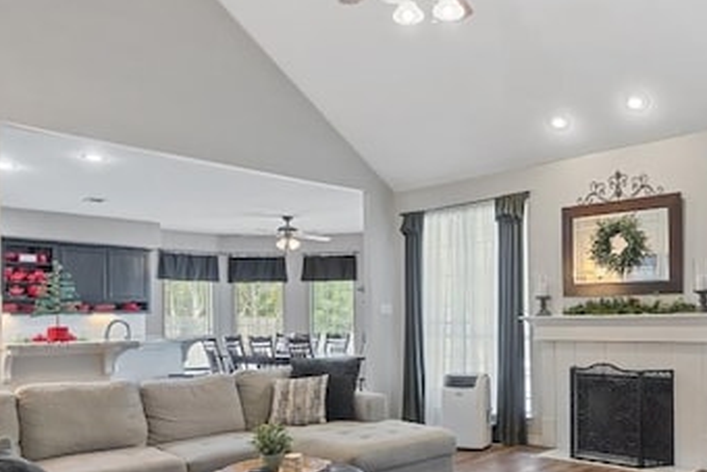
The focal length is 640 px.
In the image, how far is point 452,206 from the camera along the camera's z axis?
22.2 ft

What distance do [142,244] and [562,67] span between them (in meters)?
7.17

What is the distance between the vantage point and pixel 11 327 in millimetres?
8944

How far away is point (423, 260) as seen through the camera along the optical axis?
711 centimetres

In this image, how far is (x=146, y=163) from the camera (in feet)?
20.0

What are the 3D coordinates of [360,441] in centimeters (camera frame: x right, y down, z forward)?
(6, 131, 408)

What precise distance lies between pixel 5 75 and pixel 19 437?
7.87 ft

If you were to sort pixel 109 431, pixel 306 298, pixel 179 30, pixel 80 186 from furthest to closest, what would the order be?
pixel 306 298
pixel 80 186
pixel 179 30
pixel 109 431

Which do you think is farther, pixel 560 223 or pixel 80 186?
pixel 80 186

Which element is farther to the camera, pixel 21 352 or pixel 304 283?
pixel 304 283

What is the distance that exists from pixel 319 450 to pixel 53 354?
10.7ft

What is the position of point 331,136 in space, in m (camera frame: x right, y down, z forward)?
(-0.18, -1.00, 6.75)

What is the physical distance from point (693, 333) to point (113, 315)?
7.97 metres

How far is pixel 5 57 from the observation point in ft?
16.0

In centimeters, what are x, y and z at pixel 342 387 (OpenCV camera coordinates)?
(-7, 117, 498)

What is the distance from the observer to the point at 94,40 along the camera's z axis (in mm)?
5238

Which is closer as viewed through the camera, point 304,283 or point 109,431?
point 109,431

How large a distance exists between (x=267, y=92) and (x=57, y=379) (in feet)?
10.5

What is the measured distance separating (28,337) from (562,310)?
22.0 ft

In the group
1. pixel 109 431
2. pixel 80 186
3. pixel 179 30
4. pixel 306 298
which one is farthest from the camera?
pixel 306 298

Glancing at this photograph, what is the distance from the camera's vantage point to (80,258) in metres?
9.55

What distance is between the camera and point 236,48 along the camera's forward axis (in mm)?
5952

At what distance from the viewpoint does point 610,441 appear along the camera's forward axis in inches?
195
